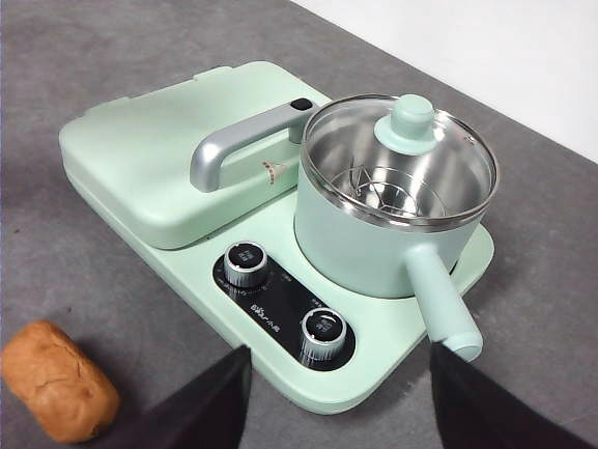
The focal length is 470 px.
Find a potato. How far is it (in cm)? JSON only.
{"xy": [58, 380], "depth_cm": 30.3}
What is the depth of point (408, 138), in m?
0.34
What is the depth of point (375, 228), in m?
0.32
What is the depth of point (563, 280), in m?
0.49
